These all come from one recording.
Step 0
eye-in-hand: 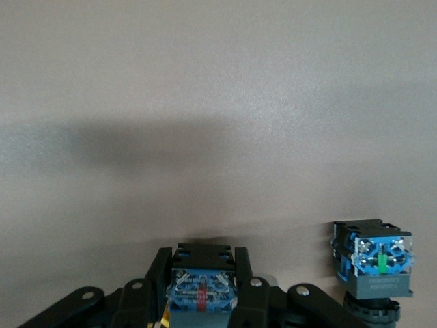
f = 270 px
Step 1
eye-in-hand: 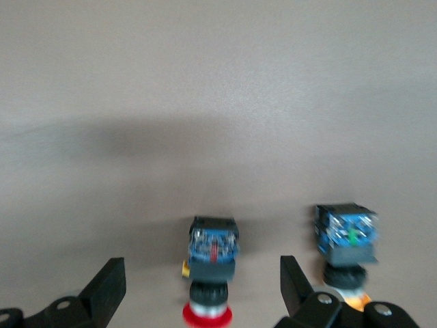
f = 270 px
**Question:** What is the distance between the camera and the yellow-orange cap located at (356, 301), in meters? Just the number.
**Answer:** 0.196

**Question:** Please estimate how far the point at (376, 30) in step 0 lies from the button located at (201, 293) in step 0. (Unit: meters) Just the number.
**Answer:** 0.184

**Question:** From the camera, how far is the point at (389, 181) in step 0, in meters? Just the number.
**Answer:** 0.173

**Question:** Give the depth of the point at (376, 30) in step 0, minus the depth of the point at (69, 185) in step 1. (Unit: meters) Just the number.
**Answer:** -0.040

